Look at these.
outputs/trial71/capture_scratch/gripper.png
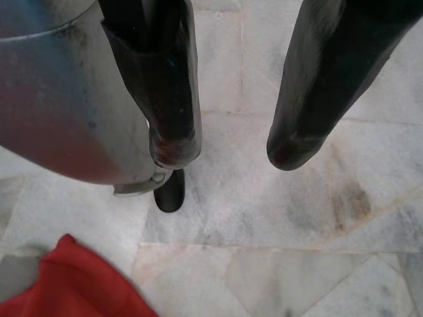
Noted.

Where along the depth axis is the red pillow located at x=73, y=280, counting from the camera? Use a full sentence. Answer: The red pillow located at x=73, y=280 is at a depth of 48.1 cm.
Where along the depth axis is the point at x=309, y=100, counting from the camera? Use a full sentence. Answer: The estimated depth of the point at x=309, y=100 from the camera is 6.3 cm.
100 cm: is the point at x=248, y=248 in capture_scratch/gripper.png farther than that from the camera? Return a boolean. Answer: false
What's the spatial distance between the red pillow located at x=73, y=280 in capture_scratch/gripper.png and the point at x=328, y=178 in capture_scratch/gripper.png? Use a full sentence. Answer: Measured point to point, the red pillow located at x=73, y=280 in capture_scratch/gripper.png and the point at x=328, y=178 in capture_scratch/gripper.png are 58.5 cm apart.
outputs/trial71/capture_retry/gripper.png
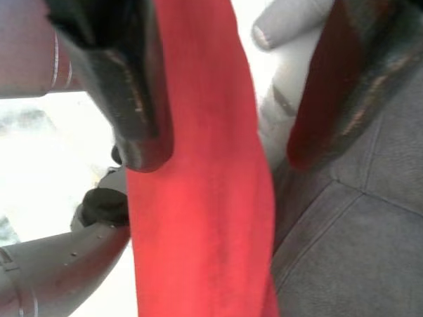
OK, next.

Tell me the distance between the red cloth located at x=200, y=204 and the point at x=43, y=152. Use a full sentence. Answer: Taking depth into account, the red cloth located at x=200, y=204 and the point at x=43, y=152 are 76.1 cm apart.
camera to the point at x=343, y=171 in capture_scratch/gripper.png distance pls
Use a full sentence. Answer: The depth of the point at x=343, y=171 in capture_scratch/gripper.png is 62.5 cm.
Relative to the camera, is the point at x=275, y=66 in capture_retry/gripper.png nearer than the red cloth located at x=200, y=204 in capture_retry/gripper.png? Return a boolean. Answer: false
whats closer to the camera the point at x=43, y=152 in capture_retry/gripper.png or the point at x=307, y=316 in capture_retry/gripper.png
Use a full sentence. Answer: Between the point at x=43, y=152 in capture_retry/gripper.png and the point at x=307, y=316 in capture_retry/gripper.png, the one that comes first in depth is the point at x=307, y=316 in capture_retry/gripper.png.
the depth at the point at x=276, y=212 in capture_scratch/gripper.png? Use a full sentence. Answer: The point at x=276, y=212 in capture_scratch/gripper.png sits 60.4 cm from the camera.
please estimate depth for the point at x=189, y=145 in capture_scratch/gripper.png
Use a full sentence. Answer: Measured from the camera, the point at x=189, y=145 in capture_scratch/gripper.png is 8.3 cm away.
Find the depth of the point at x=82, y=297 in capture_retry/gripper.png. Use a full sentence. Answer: By my estimate, the point at x=82, y=297 in capture_retry/gripper.png is 29.6 cm from the camera.
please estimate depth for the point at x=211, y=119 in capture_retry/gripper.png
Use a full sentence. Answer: The depth of the point at x=211, y=119 in capture_retry/gripper.png is 11.0 cm.
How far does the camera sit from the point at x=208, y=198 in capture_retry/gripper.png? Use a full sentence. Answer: The camera is separated from the point at x=208, y=198 in capture_retry/gripper.png by 11.3 cm.
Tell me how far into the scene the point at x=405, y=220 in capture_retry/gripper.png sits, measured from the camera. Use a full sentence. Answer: The camera sees the point at x=405, y=220 in capture_retry/gripper.png at a depth of 35.7 cm.
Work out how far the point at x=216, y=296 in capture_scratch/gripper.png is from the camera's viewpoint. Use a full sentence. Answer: The point at x=216, y=296 in capture_scratch/gripper.png sits 57.5 cm from the camera.
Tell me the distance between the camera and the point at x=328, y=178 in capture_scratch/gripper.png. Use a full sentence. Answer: The camera sees the point at x=328, y=178 in capture_scratch/gripper.png at a depth of 62.1 cm.
